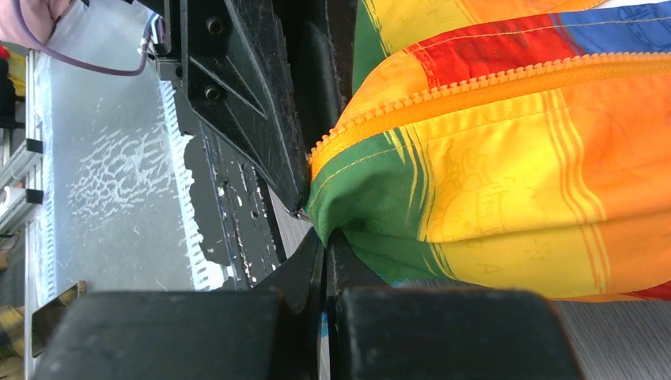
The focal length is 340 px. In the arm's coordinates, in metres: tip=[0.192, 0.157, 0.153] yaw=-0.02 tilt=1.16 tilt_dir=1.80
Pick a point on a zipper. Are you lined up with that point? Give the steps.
Zipper: at (523, 81)
Going straight down, the gripper lands at: (413, 251)
Offset right in the image ≈ 0.081 m
Offset up in the image ≈ 0.044 m
Image right, in the arm's axes = (cos(yaw), sin(yaw)) = (cos(-0.02), sin(-0.02)) = (1.000, -0.020)
Image up, in the arm's axes = (-sin(yaw), cos(yaw)) = (0.020, 1.000)
Move = offset right × image right + offset up × image up = 0.081 × (1.000, -0.020) + 0.044 × (0.020, 1.000) = (0.082, 0.042) m
New position = tip + move = (0.192, 0.157) + (0.082, 0.042) = (0.274, 0.199) m
Length of the move = √(0.082² + 0.042²) = 0.092 m
Lined up (within 0.02 m)? 0.092 ≥ 0.02, so no
